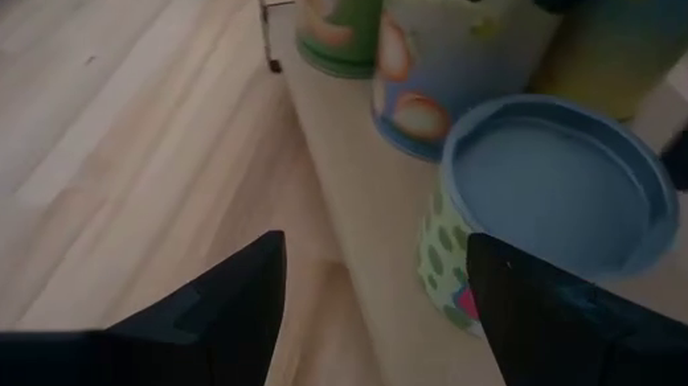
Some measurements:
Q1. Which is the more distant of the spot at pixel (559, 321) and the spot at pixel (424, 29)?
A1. The spot at pixel (424, 29)

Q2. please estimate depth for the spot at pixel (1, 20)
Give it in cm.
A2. 31.3 cm

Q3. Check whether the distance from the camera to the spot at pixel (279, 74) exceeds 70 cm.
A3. No

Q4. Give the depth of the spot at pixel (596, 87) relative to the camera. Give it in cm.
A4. 18.1 cm

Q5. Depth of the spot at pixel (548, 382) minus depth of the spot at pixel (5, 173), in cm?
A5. -16.3 cm

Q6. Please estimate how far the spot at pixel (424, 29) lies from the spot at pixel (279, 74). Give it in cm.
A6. 16.2 cm

